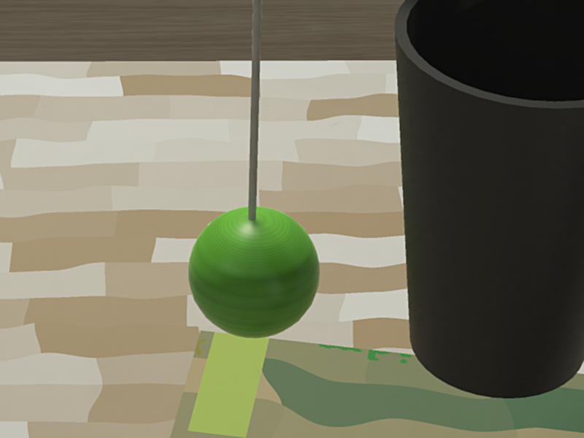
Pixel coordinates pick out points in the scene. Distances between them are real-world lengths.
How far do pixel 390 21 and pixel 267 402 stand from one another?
171.4 cm

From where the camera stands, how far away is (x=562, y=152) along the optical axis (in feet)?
1.48

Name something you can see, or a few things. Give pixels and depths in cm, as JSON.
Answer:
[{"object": "ball", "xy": [254, 272], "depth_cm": 54.5}]

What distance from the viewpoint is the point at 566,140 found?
1.468ft

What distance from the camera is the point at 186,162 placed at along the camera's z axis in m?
0.82

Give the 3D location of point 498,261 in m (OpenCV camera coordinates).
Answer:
(0.052, 0.011, 0.474)

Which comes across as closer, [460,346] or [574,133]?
[574,133]

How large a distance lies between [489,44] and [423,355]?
87mm

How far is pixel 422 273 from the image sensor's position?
19.49 inches

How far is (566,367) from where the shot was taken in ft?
1.66

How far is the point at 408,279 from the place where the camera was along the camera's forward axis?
509 millimetres

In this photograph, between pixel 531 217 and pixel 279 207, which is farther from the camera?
pixel 279 207

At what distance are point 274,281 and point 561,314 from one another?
0.10m

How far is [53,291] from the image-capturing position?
29.28 inches

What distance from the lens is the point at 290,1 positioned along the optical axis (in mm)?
2405

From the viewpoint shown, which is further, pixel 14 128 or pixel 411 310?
pixel 14 128

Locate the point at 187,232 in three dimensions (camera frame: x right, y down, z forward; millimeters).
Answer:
(-44, 6, 779)
